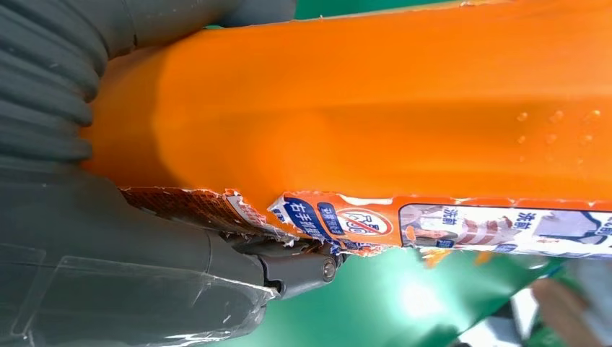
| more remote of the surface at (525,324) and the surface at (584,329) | surface at (525,324) |
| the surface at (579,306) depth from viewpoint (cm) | 63 |
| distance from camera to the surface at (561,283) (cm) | 67 |
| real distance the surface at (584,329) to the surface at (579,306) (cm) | 4 |
